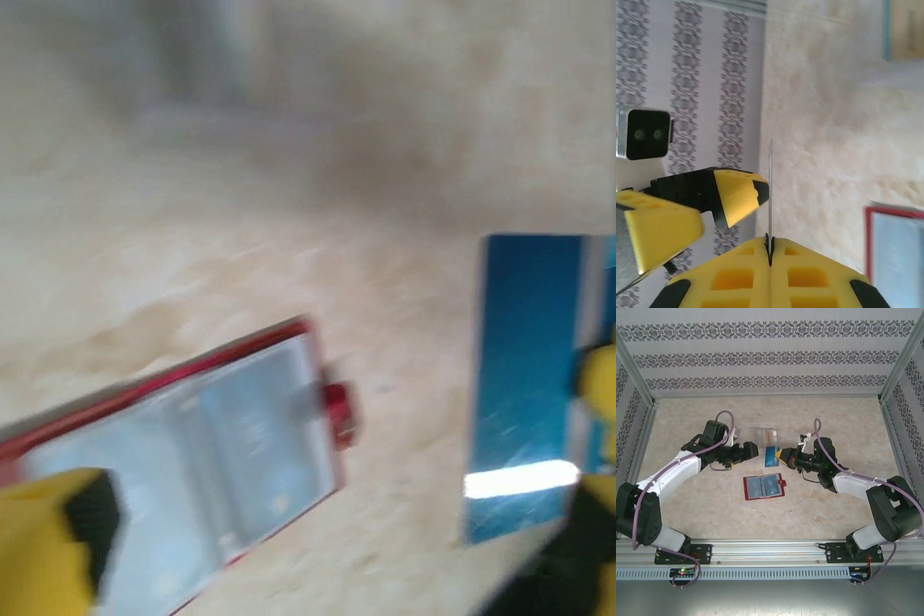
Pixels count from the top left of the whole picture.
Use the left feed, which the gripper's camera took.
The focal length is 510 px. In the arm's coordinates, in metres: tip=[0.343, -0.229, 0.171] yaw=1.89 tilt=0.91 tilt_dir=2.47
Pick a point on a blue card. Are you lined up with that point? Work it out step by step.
Blue card: at (533, 387)
Going straight down, the gripper lands at: (61, 398)
Offset right in the picture ~ 0.071 m
Offset up in the picture ~ 0.013 m
Picture right, in the arm's axes = (cos(yaw), sin(yaw)) = (cos(1.89), sin(1.89)) = (-0.314, 0.949)
Picture up, in the arm's axes = (-sin(yaw), cos(yaw)) = (-0.949, -0.314)
Move = offset right * picture right + offset up * picture up = 0.071 * (-0.314, 0.949) + 0.013 * (-0.949, -0.314) = (-0.035, 0.063) m
Goal = tip + move = (0.343, -0.229) + (-0.035, 0.063) = (0.308, -0.166) m
Distance to move = sqrt((-0.035)**2 + 0.063**2) = 0.072 m
Lined up (within 0.02 m)? 0.072 >= 0.02, so no
